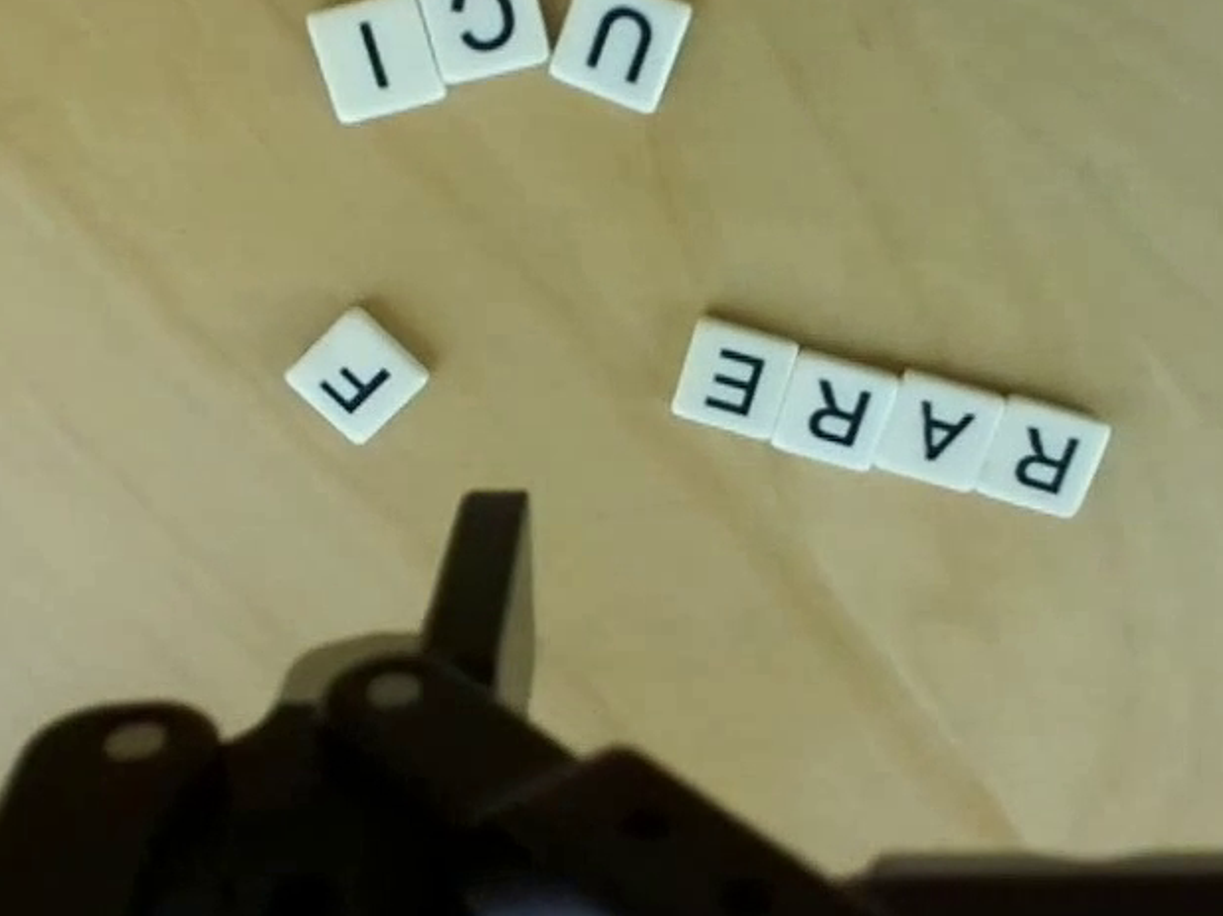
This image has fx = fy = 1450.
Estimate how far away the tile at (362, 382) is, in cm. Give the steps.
Physical span ≈ 1.9 cm
Opposite edges: (319, 339), (394, 415)
Apparent span = √((394 - 319)² + (415 - 339)²) = 107 px
Depth = focal length × physical span / apparent span = 1450 × 1.9 / 107 = 25.7 cm
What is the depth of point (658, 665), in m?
0.276
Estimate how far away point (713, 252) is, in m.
0.249
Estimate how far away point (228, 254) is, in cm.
25.6
